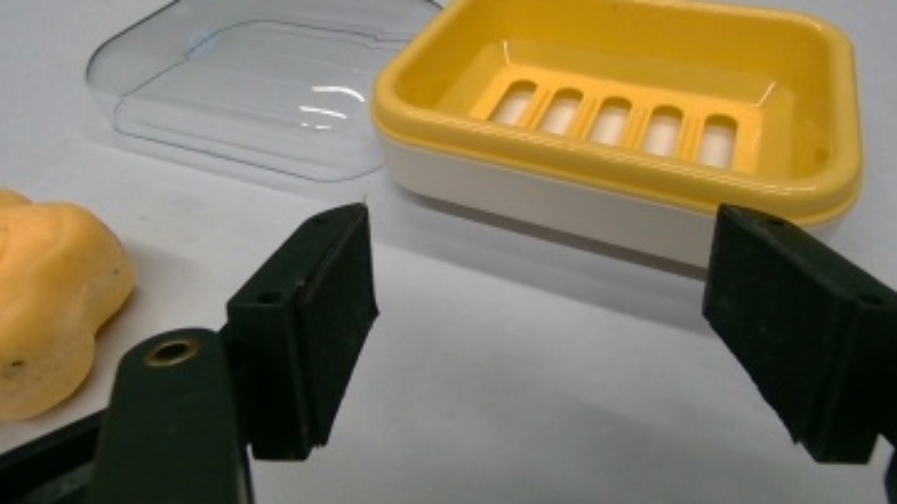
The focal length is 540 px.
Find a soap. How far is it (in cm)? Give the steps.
Location: (33, 295)
Edges: (53, 203), (53, 406)
Size in pixels = 406 - 203 = 203 px
Actual size ≈ 4.8 cm
Depth = focal length * actual size / size in pixels = 540 * 4.8 / 203 = 12.8 cm
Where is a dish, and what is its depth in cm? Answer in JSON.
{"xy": [626, 109], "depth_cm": 19.0}
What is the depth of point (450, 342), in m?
0.138
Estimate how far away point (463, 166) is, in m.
0.145
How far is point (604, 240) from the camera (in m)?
0.146
